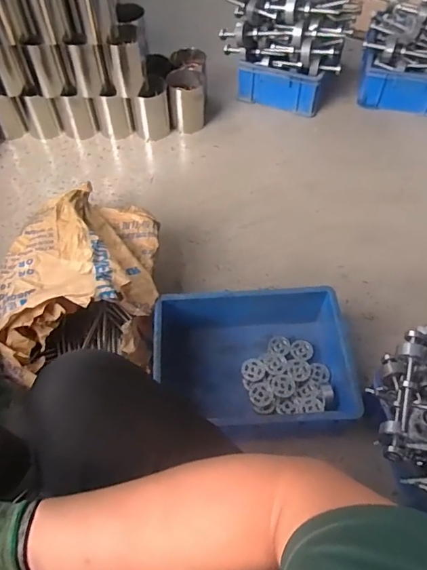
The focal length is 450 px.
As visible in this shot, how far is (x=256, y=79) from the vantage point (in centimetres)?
151.2

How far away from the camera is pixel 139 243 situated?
3.551 feet

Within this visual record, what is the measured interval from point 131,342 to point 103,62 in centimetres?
86.6

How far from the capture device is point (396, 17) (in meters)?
1.49

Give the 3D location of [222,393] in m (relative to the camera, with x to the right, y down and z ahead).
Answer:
(0.020, 0.237, 0.987)

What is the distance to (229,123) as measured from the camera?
1506mm

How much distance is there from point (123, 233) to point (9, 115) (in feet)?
2.24

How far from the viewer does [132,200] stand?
134.0 cm

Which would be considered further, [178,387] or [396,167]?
[396,167]

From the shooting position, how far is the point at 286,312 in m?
1.07

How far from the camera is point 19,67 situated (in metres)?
1.31

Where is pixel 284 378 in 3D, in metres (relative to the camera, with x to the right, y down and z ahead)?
(0.157, 0.208, 1.000)

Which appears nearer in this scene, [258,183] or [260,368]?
[260,368]

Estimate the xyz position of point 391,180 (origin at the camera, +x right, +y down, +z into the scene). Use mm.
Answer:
(558, -328, 1414)

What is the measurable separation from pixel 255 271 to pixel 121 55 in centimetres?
71.5

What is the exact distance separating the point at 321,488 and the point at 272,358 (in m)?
0.67

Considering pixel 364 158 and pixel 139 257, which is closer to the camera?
pixel 139 257

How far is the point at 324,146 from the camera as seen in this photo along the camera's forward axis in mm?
1506

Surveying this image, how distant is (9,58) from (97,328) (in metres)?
0.85

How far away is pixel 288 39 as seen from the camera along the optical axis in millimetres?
1419

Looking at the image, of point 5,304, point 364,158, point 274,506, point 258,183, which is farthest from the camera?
point 364,158

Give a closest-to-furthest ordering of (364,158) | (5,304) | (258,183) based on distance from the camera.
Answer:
(5,304), (258,183), (364,158)

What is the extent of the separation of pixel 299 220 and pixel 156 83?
0.61m
